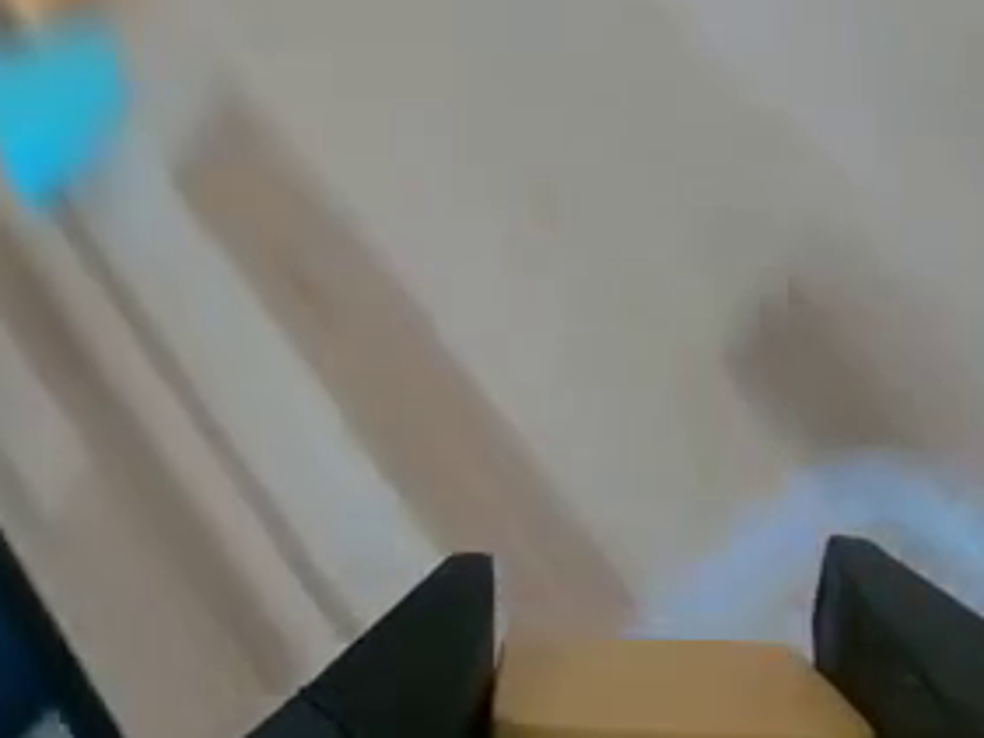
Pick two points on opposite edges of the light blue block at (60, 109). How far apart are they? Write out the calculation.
Actual size ≈ 4.3 cm
Opposite edges: (28, 33), (86, 172)
Apparent size = √((86 − 28)² + (172 − 33)²) = 151 px
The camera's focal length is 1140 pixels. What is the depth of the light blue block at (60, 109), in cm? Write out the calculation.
Distance from the camera = focal length × actual size / apparent size = 1140 × 4.3 / 151 = 32.5 cm
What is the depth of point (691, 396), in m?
0.252
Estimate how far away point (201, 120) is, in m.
0.320
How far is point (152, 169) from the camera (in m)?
0.332
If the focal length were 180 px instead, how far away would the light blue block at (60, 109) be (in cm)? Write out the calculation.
Distance from the camera = focal length × actual size / apparent size = 180 × 4.3 / 151 = 5.1 cm
